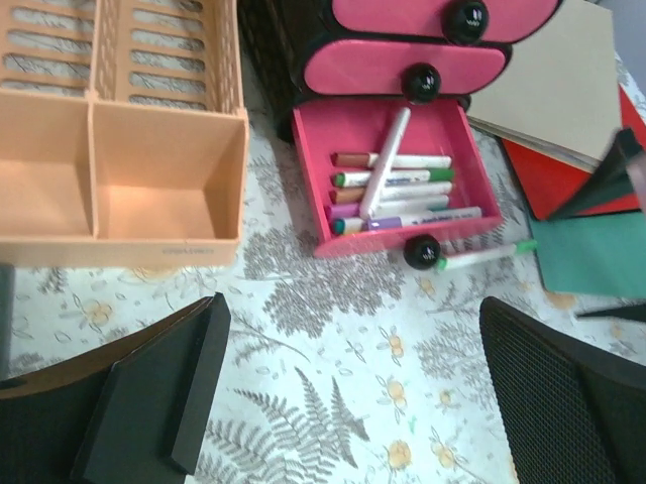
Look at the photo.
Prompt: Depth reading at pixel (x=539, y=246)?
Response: 42.3 cm

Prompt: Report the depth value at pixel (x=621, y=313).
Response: 30.2 cm

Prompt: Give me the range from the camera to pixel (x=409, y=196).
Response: 37.7 cm

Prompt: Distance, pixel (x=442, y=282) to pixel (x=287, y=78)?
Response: 21.1 cm

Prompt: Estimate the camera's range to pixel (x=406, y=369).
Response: 32.8 cm

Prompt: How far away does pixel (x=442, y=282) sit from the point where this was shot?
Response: 37.1 cm

